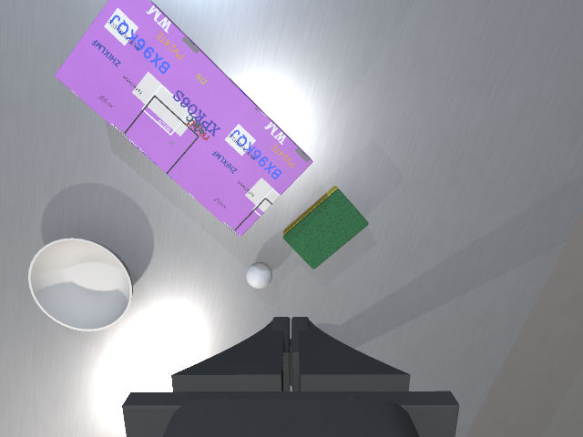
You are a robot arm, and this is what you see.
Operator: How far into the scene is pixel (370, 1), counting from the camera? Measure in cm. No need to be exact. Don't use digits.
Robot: Thirty-eight centimetres.
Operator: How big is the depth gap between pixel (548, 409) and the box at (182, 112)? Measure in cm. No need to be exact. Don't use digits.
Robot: One hundred fourteen centimetres.
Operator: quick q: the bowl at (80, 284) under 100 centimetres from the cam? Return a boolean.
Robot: True
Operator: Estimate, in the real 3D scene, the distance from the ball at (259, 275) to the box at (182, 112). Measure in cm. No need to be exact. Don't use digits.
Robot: Twenty-two centimetres.
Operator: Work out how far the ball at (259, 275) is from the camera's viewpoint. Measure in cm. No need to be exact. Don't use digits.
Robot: Forty-three centimetres.
